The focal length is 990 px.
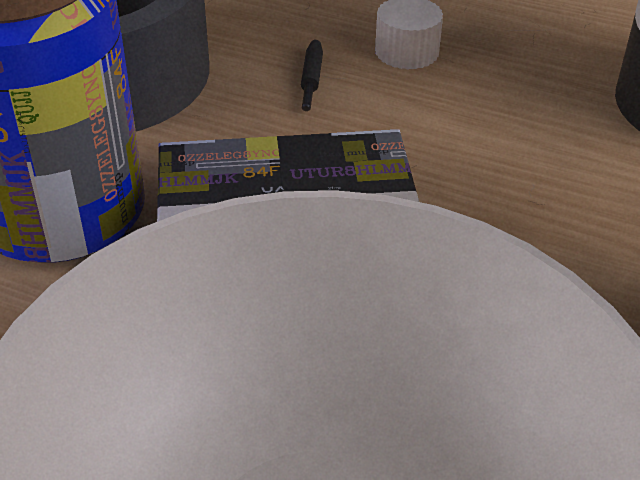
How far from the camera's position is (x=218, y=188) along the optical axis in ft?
1.15

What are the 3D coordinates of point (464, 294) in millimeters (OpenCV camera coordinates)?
(44, 16, 298)

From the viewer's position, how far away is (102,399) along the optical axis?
28.3cm

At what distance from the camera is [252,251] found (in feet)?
0.99

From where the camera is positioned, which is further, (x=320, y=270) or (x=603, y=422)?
(x=320, y=270)

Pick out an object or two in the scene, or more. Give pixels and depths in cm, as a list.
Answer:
- cap (408, 33): 44.6 cm

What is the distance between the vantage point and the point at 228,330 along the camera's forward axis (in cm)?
30.6

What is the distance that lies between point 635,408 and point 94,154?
0.626 feet

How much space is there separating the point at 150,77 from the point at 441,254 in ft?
0.56

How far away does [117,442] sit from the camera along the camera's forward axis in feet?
0.93

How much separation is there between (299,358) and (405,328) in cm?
3.5

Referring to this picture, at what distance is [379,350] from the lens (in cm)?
30.9

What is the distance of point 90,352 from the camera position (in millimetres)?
281

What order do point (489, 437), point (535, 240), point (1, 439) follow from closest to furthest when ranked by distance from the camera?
point (1, 439) < point (489, 437) < point (535, 240)

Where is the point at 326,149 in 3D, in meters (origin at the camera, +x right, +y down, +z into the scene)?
(0.002, -0.034, 0.368)

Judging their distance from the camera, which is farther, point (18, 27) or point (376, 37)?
point (376, 37)

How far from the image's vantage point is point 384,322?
1.013ft
